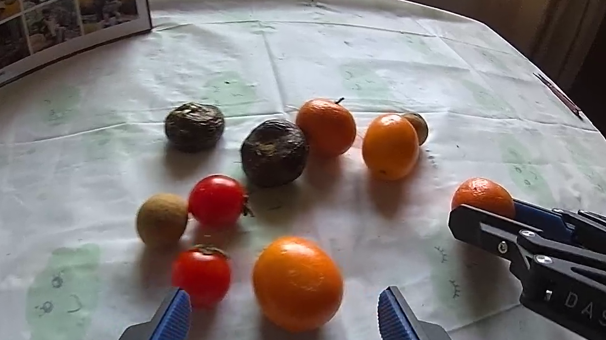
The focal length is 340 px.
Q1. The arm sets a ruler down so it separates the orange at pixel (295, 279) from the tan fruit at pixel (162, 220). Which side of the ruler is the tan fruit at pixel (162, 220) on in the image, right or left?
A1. Left.

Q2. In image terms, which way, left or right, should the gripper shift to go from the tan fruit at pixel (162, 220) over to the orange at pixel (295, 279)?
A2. Right.

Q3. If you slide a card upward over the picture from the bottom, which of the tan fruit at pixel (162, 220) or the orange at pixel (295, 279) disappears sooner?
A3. The orange.

